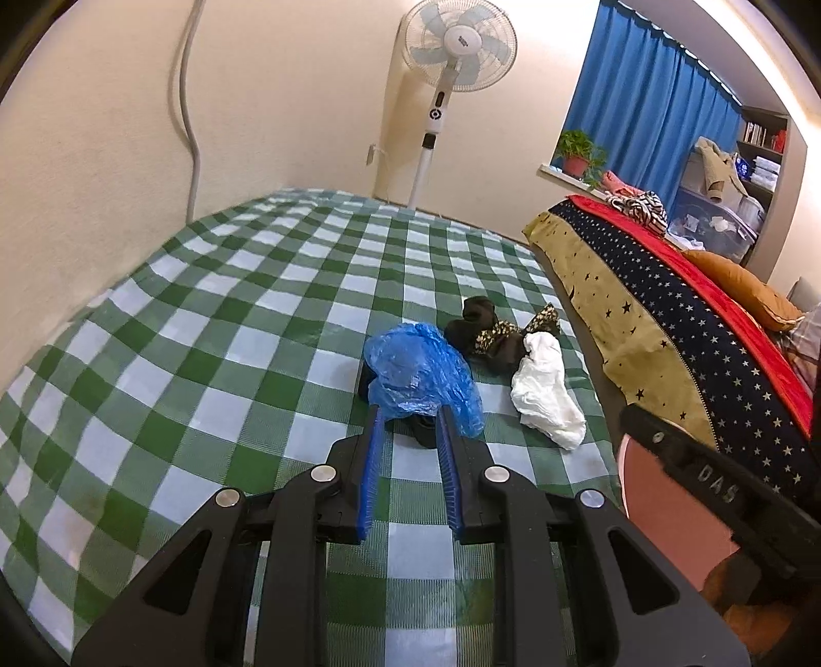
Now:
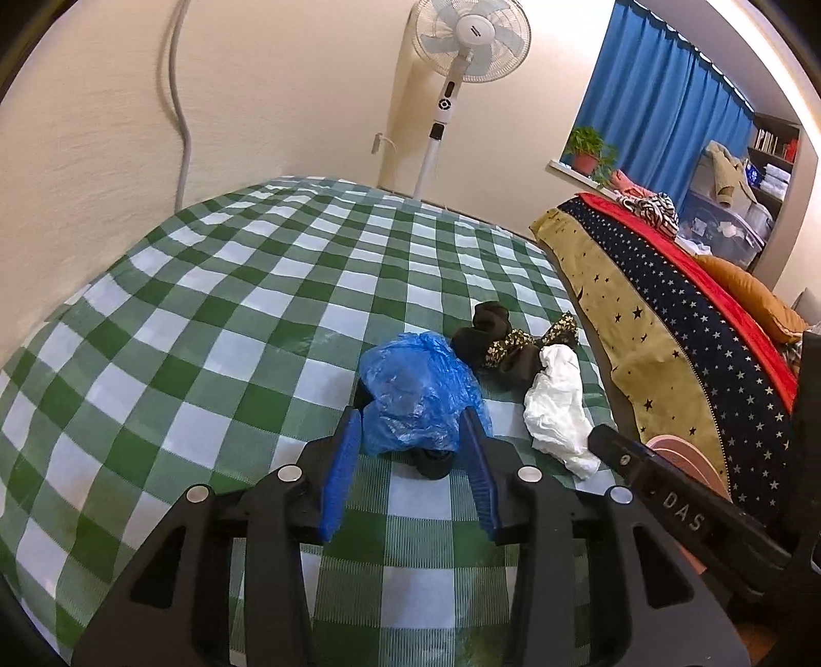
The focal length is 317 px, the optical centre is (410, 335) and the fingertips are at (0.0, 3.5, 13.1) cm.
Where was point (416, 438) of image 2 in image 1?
[414, 406]
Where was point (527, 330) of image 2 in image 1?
[514, 322]
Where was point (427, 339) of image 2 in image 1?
[422, 328]
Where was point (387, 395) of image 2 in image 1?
[388, 370]
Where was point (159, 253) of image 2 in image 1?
[176, 260]
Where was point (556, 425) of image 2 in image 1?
[540, 400]
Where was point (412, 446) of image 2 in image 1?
[410, 413]
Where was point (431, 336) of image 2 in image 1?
[425, 326]
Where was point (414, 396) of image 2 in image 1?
[411, 370]
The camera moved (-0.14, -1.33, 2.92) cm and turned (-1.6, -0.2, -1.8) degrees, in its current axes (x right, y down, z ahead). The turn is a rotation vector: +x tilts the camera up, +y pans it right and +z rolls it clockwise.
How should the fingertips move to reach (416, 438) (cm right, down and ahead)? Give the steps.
Same point in image 1: (414, 406)
Lens distortion: small
Without the rotation = (414, 406) rotated by (1.6, 0.2, 1.8) degrees = (413, 397)
Shift in y = 397 - 438 = -41 px
Pixels from centre = 397 - 335 = 62 px
Depth = (focal length × move down - pixels from centre × move ahead) / shift = (317 × (-1.33) - 62 × 2.92) / (-41) = (-421.61 - 181.04) / (-41) = -602.65 / (-41) = 14.7 cm
Right of the camera = (x - centre x) × depth / focal length = (416 - 410) × 14.7 / 317 = 0.3 cm
Down from the camera = (y - centre y) × depth / focal length = (438 - 335) × 14.7 / 317 = 4.8 cm
Offset = (right, down, depth) - fingertips = (0.3, 4.8, 14.7) - (0.0, 3.5, 13.1) = (0.3, 1.3, 1.6) cm
Would the fingertips close on that exact spot? no
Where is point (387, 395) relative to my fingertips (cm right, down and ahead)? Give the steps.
Same point in image 1: (388, 370)
Lens distortion: small
Without the rotation = (388, 370) rotated by (1.6, 0.2, 1.8) degrees = (388, 360)
Shift in y = 360 - 395 = -35 px
Pixels from centre = 360 - 335 = 25 px
Depth = (focal length × move down - pixels from centre × move ahead) / shift = (317 × (-1.33) - 25 × 2.92) / (-35) = (-421.61 - 73) / (-35) = -494.61 / (-35) = 14.1 cm
Right of the camera = (x - centre x) × depth / focal length = (387 - 410) × 14.1 / 317 = -1.0 cm
Down from the camera = (y - centre y) × depth / focal length = (395 - 335) × 14.1 / 317 = 2.7 cm
Offset = (right, down, depth) - fingertips = (-1.0, 2.7, 14.1) - (0.0, 3.5, 13.1) = (-1.0, -0.8, 1.0) cm
Would the fingertips close on that exact spot? maybe
